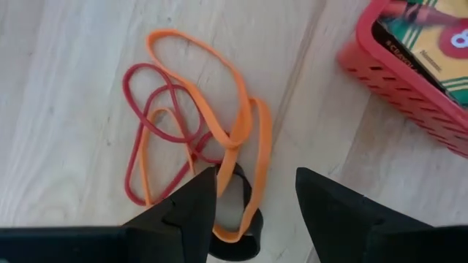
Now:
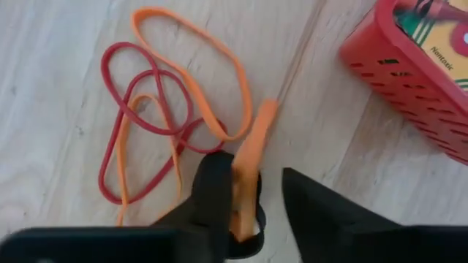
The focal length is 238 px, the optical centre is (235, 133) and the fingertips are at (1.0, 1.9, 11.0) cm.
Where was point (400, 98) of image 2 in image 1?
[396, 99]
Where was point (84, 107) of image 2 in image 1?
[110, 121]
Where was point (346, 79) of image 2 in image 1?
[345, 82]
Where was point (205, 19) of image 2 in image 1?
[211, 35]
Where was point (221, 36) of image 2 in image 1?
[226, 50]
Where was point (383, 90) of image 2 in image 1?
[380, 91]
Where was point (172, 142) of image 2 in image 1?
[187, 148]
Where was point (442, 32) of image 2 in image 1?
[430, 36]
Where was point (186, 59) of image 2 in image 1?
[196, 73]
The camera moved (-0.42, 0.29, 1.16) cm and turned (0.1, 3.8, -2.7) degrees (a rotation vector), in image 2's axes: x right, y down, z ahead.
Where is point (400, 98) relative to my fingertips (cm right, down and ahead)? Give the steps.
In image 1: (396, 99)
Lens distortion: small
With the camera's turn undone = (396, 99) rotated by (-0.1, -3.8, 2.7) degrees = (375, 108)
Parallax in x = 375 − 400 = -25 px
Pixels from centre = 375 − 235 = 140 px
Depth = (focal length × move right − pixels from centre × move ahead) / parallax = (238 × (-0.42) − 140 × 1.16) / (-25) = (-99.96 − 162.4) / (-25) = -262.36 / (-25) = 10.5 cm
Right of the camera = (x − centre x) × depth / focal length = (400 − 235) × 10.5 / 238 = 7.3 cm
Down from the camera = (y − centre y) × depth / focal length = (98 − 133) × 10.5 / 238 = -1.5 cm
From the fingertips = (right, down, depth) − fingertips = (7.3, -1.5, 10.5) − (1.0, 1.9, 11.0) = (6.3, -3.4, -0.5) cm
Between the fingers? no
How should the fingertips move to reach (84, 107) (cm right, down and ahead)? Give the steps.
In image 1: (110, 121)
Lens distortion: small
With the camera's turn undone = (110, 121) rotated by (-0.1, -3.8, 2.7) degrees = (90, 114)
Parallax in y = 114 − 107 = 7 px, too small to triangulate
Estimated depth ≈ 11.5 cm
Right of the camera = (x − centre x) × depth / focal length = (84 − 235) × 11.5 / 238 = -7.3 cm
Down from the camera = (y − centre y) × depth / focal length = (107 − 133) × 11.5 / 238 = -1.3 cm
From the fingertips = (right, down, depth) − fingertips = (-7.3, -1.3, 11.5) − (1.0, 1.9, 11.0) = (-8.3, -3.2, 0.5) cm
Between the fingers? no
